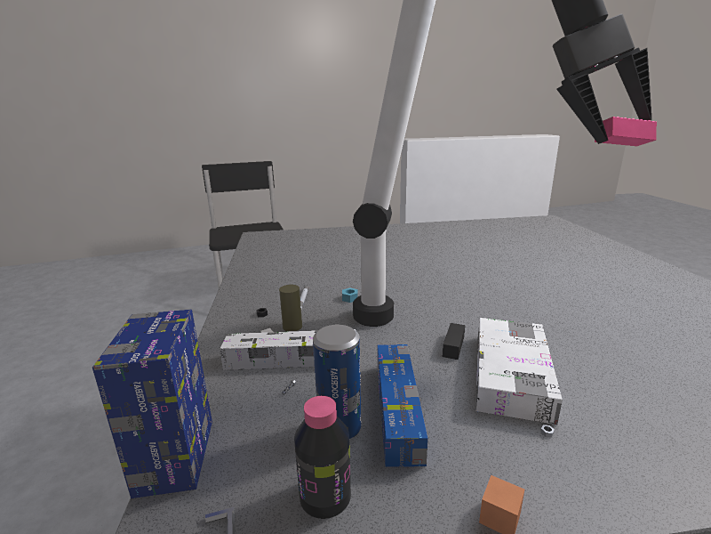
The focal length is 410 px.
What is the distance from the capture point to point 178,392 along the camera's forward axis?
400mm

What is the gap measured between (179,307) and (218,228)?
1.818 ft

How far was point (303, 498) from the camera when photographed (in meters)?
0.41

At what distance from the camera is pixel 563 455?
470 millimetres

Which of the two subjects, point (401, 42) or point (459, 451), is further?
point (401, 42)

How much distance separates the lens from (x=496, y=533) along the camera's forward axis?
386mm

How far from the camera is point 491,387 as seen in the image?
523mm

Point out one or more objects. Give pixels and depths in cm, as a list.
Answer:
- box (400, 408): 48.8 cm
- cylinder (291, 308): 72.4 cm
- block (453, 341): 65.6 cm

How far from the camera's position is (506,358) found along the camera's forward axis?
583mm

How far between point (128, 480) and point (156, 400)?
0.10 m

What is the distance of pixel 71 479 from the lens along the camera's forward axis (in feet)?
4.62

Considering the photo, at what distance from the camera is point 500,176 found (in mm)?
1932

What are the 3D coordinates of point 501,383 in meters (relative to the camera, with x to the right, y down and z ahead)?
(0.188, 0.149, 0.531)

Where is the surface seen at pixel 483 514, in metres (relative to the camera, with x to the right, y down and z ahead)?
(0.120, 0.234, 0.391)

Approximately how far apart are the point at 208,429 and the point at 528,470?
37.4cm

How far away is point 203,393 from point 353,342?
198 millimetres

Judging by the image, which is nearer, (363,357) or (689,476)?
(689,476)

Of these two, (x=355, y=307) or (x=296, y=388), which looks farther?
(x=355, y=307)
